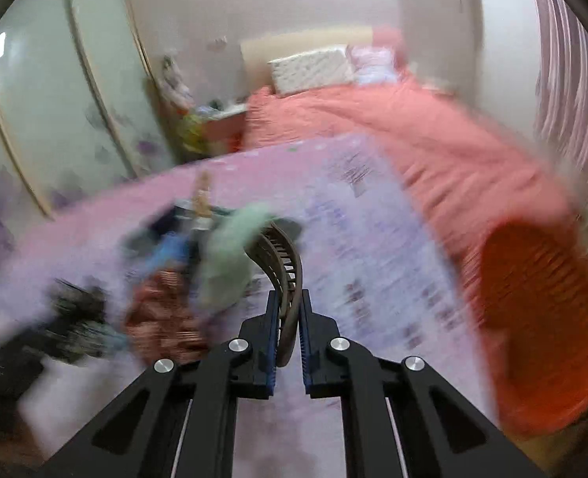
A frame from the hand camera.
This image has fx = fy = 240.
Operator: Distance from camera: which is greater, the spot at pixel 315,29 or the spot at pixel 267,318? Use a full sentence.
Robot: In this photo, of the spot at pixel 315,29 and the spot at pixel 267,318, the more distant one is the spot at pixel 315,29.
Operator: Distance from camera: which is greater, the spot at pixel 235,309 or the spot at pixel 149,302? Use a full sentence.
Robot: In this photo, of the spot at pixel 235,309 and the spot at pixel 149,302, the more distant one is the spot at pixel 235,309.
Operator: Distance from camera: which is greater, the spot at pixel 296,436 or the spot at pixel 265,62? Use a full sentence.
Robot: In this photo, of the spot at pixel 296,436 and the spot at pixel 265,62, the more distant one is the spot at pixel 265,62.
